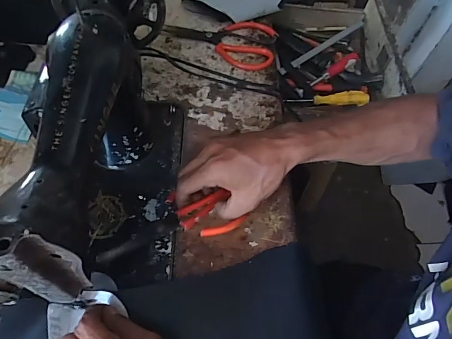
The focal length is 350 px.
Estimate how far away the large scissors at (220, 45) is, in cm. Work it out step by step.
Edge pixels: (164, 31), (276, 31)
Physical size across the view ≈ 19.9 cm
Size in pixels = 276 − 164 = 112 px
Distance = focal length × physical size ÷ size in pixels = 350 × 19.9 ÷ 112 = 62.2 cm
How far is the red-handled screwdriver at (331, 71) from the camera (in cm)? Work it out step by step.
Edge pixels: (309, 85), (358, 54)
Physical size across the view ≈ 11.7 cm
Size in pixels = √((358 − 309)² + (85 − 54)²) = 58 px
Distance = focal length × physical size ÷ size in pixels = 350 × 11.7 ÷ 58 = 70.6 cm
